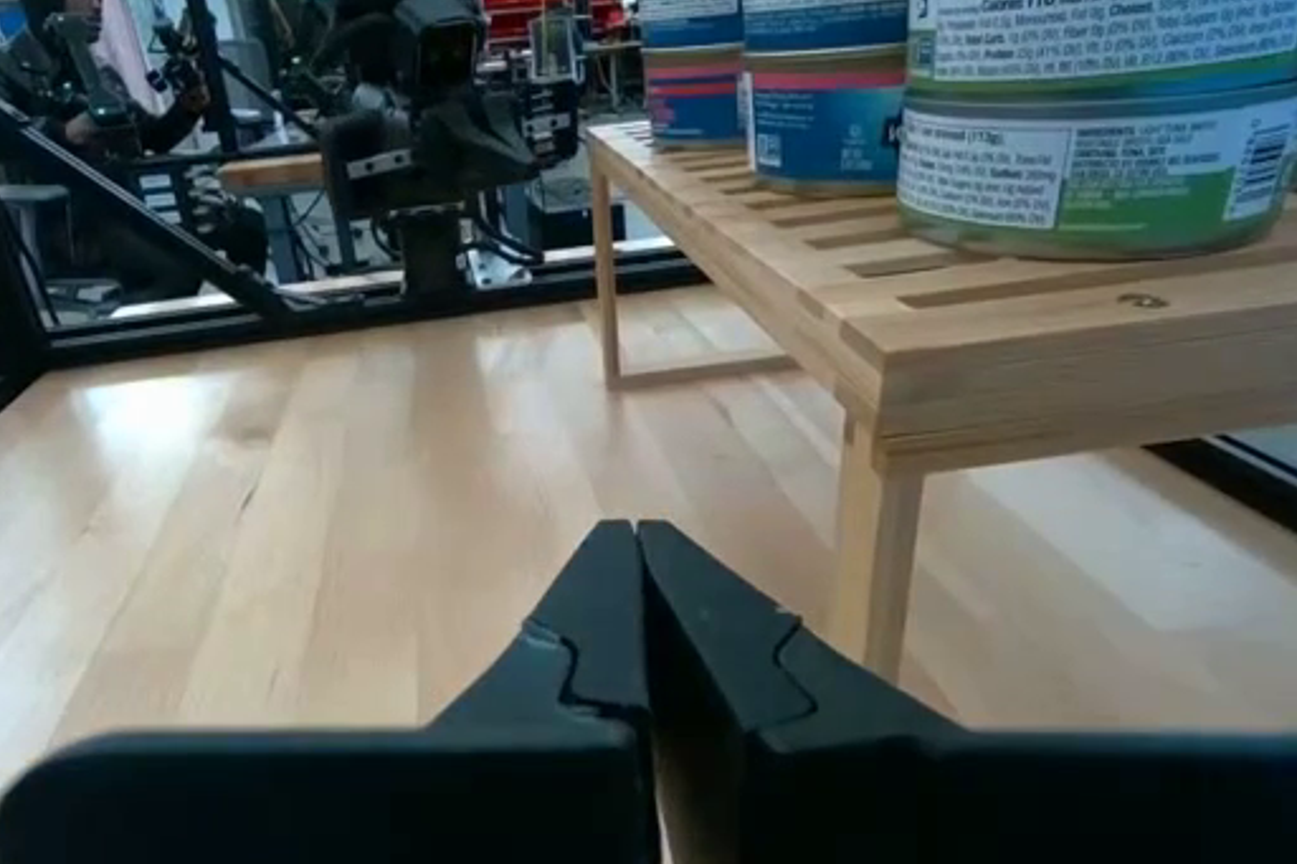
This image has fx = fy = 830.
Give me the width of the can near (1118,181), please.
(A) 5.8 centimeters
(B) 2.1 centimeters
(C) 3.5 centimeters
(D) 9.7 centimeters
(C)
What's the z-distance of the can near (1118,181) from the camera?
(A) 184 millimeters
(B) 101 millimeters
(A)
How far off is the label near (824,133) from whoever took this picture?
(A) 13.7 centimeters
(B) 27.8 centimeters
(B)
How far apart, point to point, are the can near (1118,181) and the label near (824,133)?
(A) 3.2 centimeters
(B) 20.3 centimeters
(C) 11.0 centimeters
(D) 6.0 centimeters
(C)
